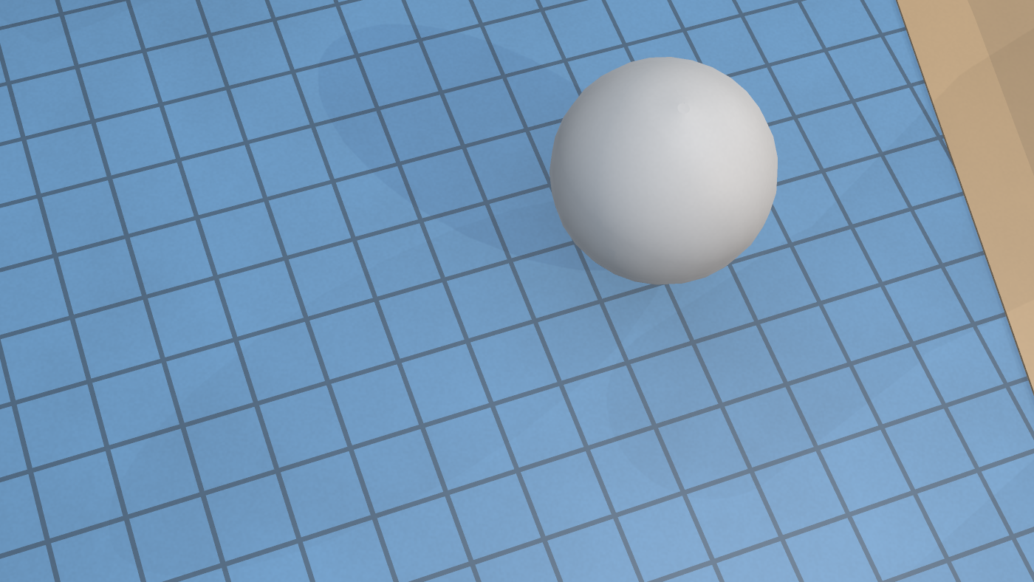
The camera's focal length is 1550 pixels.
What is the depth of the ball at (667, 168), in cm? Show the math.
True size ≈ 4.4 cm
Endpoints: (561, 222), (765, 120)
Apparent size = √((765 − 561)² + (222 − 120)²) = 228 px
Distance = focal length × true size / apparent size = 1550 × 4.4 / 228 = 29.9 cm
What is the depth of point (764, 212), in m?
0.300
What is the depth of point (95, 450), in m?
0.295
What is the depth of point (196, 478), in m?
0.295
